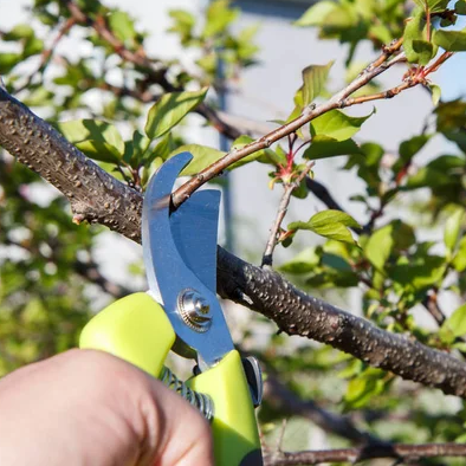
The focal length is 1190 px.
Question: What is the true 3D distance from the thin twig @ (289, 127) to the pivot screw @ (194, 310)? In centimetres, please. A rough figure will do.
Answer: approx 8 centimetres

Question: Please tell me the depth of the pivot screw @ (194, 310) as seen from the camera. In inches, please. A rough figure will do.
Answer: 19 inches.

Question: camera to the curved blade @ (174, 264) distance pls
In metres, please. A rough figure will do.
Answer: 0.48 metres or so.

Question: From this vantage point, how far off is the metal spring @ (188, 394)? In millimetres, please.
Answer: The depth is 449 millimetres.

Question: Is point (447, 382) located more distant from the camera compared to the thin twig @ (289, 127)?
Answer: yes

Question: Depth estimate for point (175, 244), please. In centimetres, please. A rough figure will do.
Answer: 49 centimetres, roughly.

